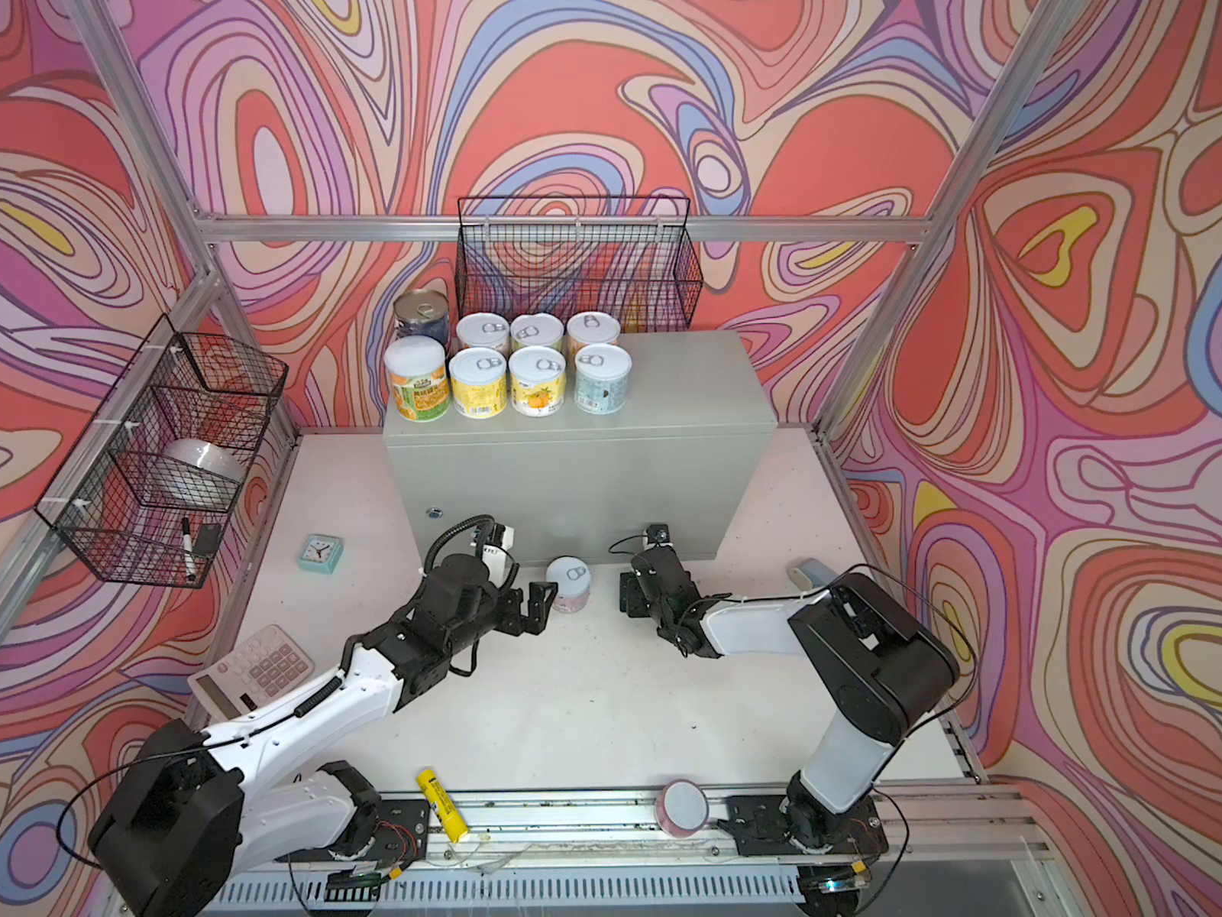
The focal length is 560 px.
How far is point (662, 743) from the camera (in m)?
0.825
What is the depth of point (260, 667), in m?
0.875
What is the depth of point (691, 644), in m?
0.713
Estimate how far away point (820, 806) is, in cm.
64.2
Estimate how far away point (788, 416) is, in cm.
129.0
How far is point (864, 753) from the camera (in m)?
0.547
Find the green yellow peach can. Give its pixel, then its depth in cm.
(421, 402), 72.8 cm
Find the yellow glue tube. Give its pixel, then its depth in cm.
(437, 795), 75.8 cm
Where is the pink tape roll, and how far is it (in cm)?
(682, 808), 72.6 cm
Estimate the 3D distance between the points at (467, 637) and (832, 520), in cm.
79.5
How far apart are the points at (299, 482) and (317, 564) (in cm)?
26.2
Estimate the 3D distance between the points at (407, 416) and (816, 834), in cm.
72.0
